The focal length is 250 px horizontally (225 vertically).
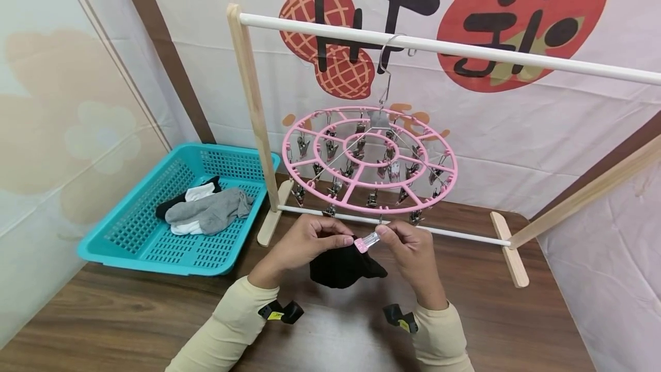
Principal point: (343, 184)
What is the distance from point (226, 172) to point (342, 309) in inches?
19.23

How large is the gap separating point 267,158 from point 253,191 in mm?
205

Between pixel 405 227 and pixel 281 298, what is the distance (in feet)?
1.06

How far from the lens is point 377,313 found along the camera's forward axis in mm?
487

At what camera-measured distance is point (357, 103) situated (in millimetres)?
517

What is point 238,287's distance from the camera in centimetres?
32.9

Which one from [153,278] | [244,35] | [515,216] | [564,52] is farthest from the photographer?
[515,216]

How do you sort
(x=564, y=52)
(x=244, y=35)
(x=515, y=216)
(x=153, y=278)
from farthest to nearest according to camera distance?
(x=515, y=216) → (x=153, y=278) → (x=564, y=52) → (x=244, y=35)

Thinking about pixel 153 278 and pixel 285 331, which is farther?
pixel 153 278

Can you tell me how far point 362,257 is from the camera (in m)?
0.35

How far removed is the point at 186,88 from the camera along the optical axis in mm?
556

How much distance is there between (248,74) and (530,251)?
75.5 centimetres

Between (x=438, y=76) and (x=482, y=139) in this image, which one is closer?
(x=438, y=76)

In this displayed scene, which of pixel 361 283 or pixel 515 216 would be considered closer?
pixel 361 283

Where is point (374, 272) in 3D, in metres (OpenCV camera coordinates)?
(0.044, 0.138, 0.351)

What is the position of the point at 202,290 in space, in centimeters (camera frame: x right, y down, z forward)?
(-27.3, 22.9, 48.3)

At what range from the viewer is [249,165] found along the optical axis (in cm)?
67.4

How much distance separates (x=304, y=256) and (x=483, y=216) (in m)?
0.57

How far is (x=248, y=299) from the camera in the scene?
322mm

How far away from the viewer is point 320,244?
1.126 feet

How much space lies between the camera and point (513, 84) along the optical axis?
1.528 ft

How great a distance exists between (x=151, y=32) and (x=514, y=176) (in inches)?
33.34

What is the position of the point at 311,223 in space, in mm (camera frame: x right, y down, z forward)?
(-44, 60, 350)
